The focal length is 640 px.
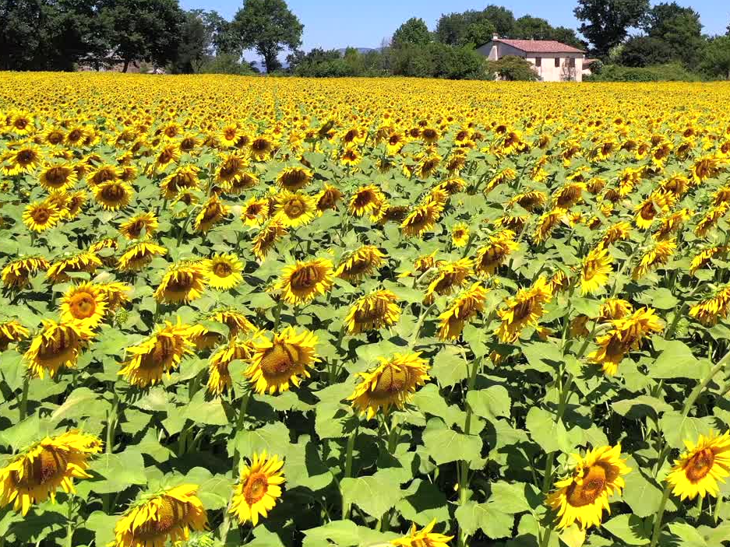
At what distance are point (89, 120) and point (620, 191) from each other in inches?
275

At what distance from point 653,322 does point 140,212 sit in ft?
10.8

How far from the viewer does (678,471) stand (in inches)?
76.0

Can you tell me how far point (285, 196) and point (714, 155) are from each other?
5.20 metres

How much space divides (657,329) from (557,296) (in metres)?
0.81

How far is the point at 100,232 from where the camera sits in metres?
4.29

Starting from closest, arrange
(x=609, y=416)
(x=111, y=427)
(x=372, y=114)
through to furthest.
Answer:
(x=111, y=427)
(x=609, y=416)
(x=372, y=114)

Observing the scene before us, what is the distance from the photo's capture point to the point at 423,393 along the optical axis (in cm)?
209

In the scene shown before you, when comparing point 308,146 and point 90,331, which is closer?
point 90,331

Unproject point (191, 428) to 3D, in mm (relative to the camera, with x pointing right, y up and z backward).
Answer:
(-641, -574, -2398)

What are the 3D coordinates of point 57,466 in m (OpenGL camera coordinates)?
(-0.86, -0.54, -1.84)

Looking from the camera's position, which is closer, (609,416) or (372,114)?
(609,416)

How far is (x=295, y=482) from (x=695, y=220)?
3894 mm

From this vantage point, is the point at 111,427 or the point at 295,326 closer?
the point at 111,427

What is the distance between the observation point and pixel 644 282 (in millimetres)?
3772

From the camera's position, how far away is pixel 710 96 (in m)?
28.5

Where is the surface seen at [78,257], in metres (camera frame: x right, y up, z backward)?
(-1.37, 0.08, -3.14)

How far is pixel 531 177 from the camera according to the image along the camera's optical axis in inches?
242

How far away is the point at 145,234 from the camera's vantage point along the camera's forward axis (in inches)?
157

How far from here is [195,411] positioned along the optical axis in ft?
7.00

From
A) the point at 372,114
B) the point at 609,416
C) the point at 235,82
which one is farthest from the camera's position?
the point at 235,82

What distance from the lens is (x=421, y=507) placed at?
2.30 meters

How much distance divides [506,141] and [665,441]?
216 inches
